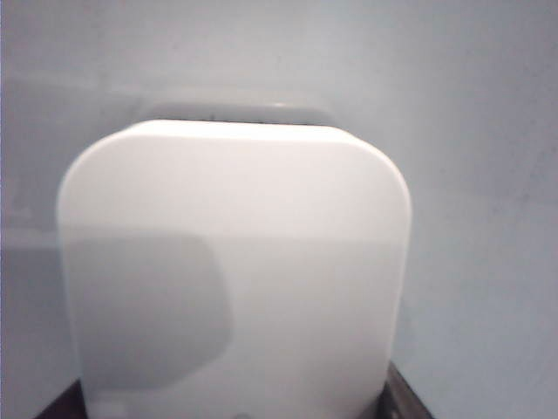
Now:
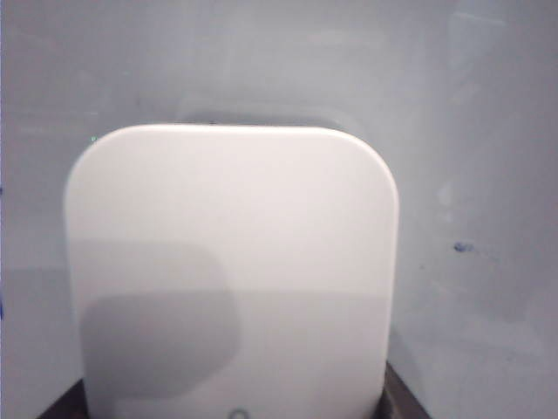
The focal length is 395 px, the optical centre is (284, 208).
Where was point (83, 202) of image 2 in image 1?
moved
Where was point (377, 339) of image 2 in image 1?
moved
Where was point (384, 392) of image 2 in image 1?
on the gripper
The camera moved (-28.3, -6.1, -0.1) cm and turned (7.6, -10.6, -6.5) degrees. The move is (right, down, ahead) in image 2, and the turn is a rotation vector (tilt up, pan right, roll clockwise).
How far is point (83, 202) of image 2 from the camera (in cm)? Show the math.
In image 1: it moved, so can't triangulate
Depth by eye ≈ 7.3 cm
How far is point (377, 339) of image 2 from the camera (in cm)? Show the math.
In image 1: it moved, so can't triangulate
Depth by eye ≈ 8.1 cm
